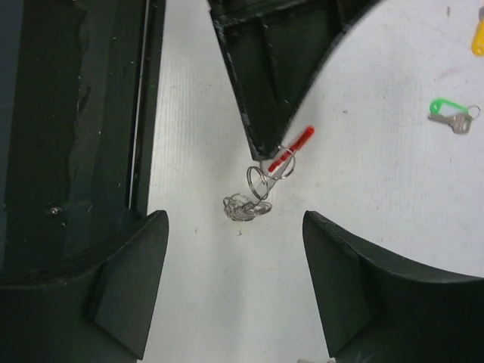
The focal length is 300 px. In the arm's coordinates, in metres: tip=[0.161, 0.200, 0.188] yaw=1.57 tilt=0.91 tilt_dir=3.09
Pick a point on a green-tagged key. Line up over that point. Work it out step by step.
Green-tagged key: pixel (450, 113)
Spot straight below the gripper: (227, 204)
Gap right in the image ≈ 0.270 m
Gap up in the image ≈ 0.108 m
Image right, in the arm's axes = (cos(yaw), sin(yaw)) = (cos(1.57), sin(1.57)) = (0.001, 1.000)
Image up, in the arm's axes = (-sin(yaw), cos(yaw)) = (-1.000, 0.001)
Move = gap right × image right + gap up × image up = 0.270 × (0.001, 1.000) + 0.108 × (-1.000, 0.001) = (-0.108, 0.270) m
Target = tip + move = (0.161, 0.200) + (-0.108, 0.270) = (0.053, 0.470) m
Distance to move = √((-0.108)² + 0.270²) = 0.291 m
Lined up before the move (within 0.02 m)? 0.291 ≥ 0.02, so no
